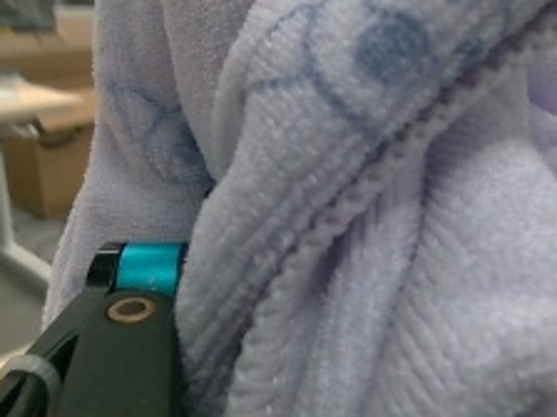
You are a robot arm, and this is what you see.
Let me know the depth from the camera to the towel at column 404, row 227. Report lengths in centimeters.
6.5 centimeters.
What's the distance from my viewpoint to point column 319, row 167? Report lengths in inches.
2.5 inches.
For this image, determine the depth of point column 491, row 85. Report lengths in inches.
2.4 inches.
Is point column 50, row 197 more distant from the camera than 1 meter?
Yes.
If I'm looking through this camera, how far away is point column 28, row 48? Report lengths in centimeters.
228.8 centimeters.
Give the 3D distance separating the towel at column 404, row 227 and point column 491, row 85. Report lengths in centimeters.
1.9 centimeters.
